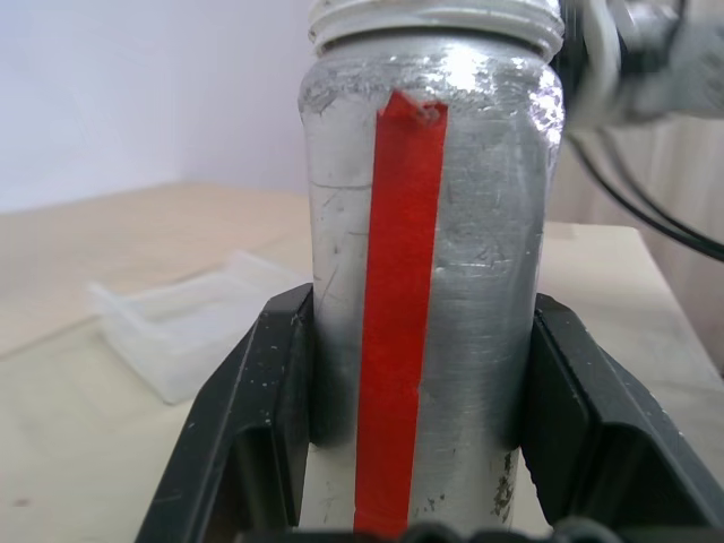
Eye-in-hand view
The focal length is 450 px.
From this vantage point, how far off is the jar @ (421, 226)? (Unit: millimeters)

Roughly 63 mm

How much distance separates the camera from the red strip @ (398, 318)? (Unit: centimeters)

Roughly 6.5 cm

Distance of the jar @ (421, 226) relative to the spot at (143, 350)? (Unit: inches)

Roughly 8.2 in

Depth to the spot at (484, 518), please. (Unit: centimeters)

Roughly 8.1 cm

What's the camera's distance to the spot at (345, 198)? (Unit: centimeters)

Roughly 6.7 cm

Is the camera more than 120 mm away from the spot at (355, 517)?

No

